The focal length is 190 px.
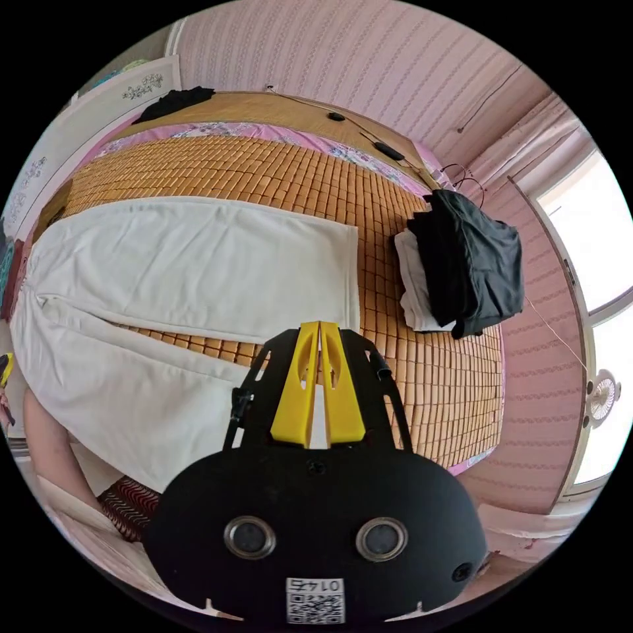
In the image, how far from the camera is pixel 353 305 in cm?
30.2

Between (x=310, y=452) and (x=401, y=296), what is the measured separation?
1.189 feet

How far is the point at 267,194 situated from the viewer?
0.333 meters

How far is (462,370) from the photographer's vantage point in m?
0.357

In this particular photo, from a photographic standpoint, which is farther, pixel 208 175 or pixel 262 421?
pixel 208 175

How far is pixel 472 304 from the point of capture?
0.206m

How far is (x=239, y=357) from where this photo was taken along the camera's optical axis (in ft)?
0.787

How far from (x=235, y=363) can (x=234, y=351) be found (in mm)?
20

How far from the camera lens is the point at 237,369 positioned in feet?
0.730

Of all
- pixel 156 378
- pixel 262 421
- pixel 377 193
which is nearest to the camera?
pixel 262 421

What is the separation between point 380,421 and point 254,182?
477 millimetres

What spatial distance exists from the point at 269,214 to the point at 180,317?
0.776ft

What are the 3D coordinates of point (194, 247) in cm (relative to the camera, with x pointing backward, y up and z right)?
(-25.5, 12.6, -20.7)

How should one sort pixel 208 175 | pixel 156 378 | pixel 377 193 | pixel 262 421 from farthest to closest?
pixel 377 193, pixel 208 175, pixel 156 378, pixel 262 421

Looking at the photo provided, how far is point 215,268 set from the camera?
0.841ft

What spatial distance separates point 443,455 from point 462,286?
355 mm

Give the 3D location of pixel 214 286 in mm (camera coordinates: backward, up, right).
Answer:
(-250, 55, -155)

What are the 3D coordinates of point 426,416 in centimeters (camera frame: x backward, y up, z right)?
(-29.4, -17.8, 20.9)

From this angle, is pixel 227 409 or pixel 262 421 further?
pixel 227 409

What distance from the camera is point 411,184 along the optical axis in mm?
546

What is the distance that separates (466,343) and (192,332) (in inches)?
23.01

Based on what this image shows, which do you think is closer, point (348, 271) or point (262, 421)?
point (262, 421)

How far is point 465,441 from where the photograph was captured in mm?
312
